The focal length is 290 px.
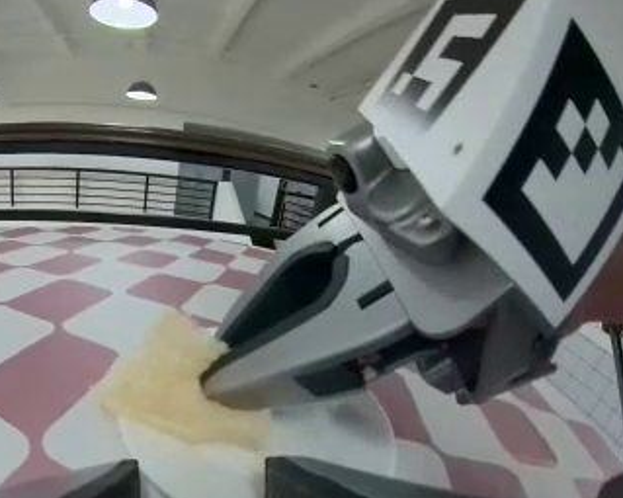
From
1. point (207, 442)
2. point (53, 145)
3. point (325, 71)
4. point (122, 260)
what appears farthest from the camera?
point (325, 71)

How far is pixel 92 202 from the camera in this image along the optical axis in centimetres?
472.8

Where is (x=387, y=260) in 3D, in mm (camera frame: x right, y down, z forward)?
(27, 4, 111)

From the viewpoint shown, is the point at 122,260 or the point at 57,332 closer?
the point at 57,332

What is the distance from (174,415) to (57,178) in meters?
6.309

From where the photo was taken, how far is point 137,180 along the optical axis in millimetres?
5119

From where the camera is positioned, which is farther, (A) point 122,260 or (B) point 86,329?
(A) point 122,260

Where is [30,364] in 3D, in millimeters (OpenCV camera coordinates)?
(-162, 62, 110)

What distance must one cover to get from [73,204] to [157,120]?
7.562 ft

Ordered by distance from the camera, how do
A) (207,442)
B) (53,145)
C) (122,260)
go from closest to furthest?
(207,442) < (122,260) < (53,145)

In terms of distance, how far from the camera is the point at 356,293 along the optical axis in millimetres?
111

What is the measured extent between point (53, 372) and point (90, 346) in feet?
0.117

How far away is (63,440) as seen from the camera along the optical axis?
7.8 cm

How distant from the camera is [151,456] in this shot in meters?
0.089

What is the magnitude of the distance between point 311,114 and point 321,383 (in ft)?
22.028

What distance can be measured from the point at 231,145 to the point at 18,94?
228.73 inches

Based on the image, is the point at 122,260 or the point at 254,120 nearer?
the point at 122,260

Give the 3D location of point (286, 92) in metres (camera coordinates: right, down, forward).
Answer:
(-0.341, -3.076, 5.792)

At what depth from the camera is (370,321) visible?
0.101 metres

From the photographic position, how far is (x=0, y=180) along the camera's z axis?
139.13 inches

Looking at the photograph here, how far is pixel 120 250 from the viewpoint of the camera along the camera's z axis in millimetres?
366

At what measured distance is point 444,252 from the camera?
9.2 cm

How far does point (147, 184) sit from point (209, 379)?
606.2 cm
